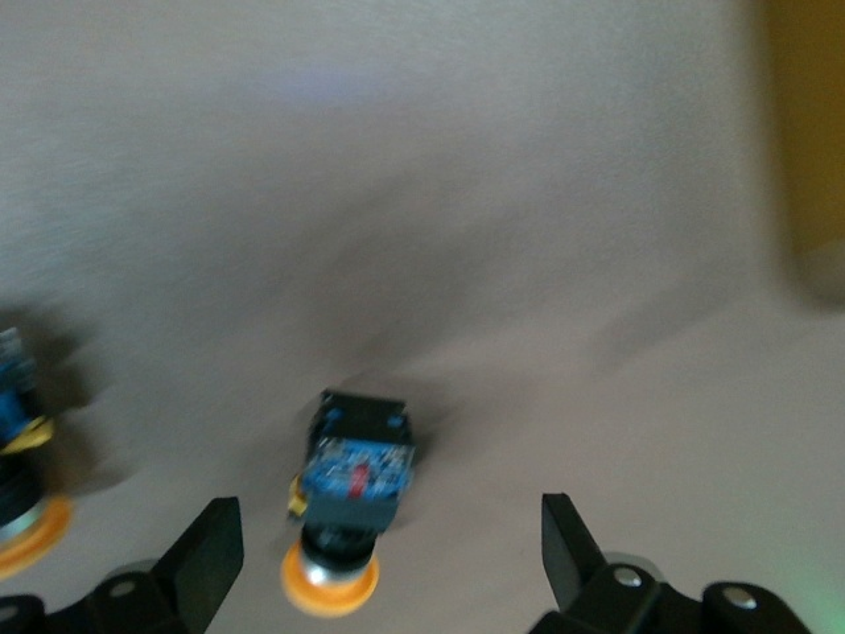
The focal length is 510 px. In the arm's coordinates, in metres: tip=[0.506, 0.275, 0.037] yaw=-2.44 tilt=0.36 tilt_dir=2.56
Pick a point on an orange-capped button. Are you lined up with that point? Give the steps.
Orange-capped button: pixel (347, 495)
Spot straight below the gripper: (389, 470)
Gap right in the picture ≈ -0.015 m
Gap up in the picture ≈ -0.008 m
Picture right, in the arm's axes = (cos(yaw), sin(yaw)) = (cos(-2.44), sin(-2.44)) = (-0.764, -0.645)
Picture up, in the arm's axes = (-sin(yaw), cos(yaw)) = (0.645, -0.764)
Move = gap right × picture right + gap up × picture up = -0.015 × (-0.764, -0.645) + (-0.008) × (0.645, -0.764) = (0.006, 0.016) m
Target = tip + move = (0.506, 0.275) + (0.006, 0.016) = (0.512, 0.291) m
Distance to move = √(0.006² + 0.016²) = 0.017 m
Lined up (within 0.02 m)? 0.017 < 0.02, so yes
